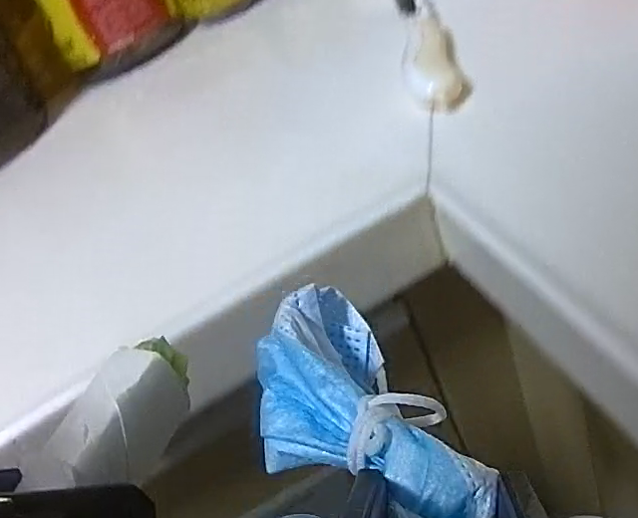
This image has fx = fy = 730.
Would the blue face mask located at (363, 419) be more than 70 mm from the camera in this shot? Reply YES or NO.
YES
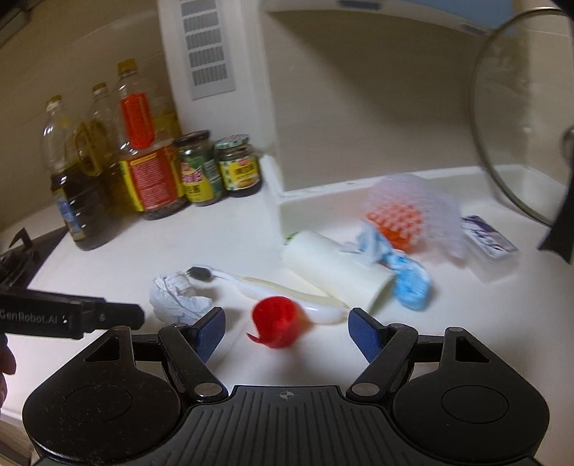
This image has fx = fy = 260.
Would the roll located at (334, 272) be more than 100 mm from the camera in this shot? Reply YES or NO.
YES
